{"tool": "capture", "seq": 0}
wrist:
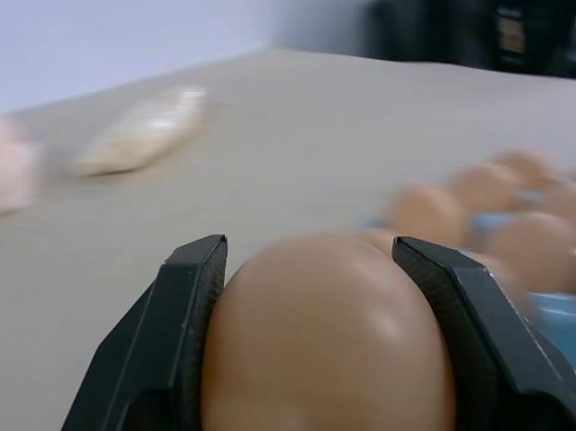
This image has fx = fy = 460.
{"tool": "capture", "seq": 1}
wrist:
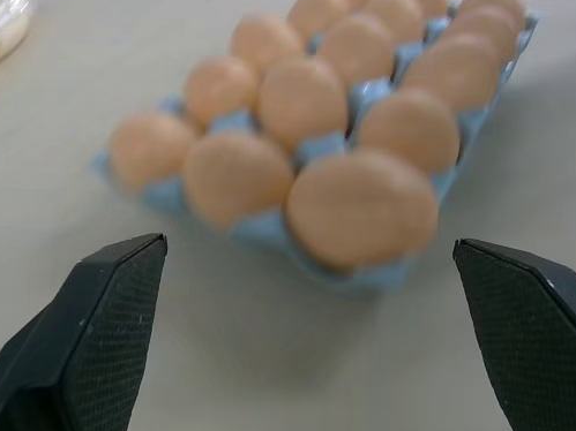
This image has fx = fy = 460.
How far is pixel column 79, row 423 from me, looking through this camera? approximately 6.0 cm
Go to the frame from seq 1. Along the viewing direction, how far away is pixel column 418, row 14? approximately 21.4 cm
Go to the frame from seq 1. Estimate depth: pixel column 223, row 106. approximately 18.8 cm
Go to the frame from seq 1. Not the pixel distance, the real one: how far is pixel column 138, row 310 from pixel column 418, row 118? approximately 11.3 cm
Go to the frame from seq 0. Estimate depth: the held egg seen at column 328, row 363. approximately 6.3 cm
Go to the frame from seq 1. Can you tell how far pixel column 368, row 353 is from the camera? approximately 13.6 cm
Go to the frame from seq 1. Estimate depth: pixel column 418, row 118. approximately 15.5 cm
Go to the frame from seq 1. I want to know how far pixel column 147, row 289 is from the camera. approximately 8.8 cm
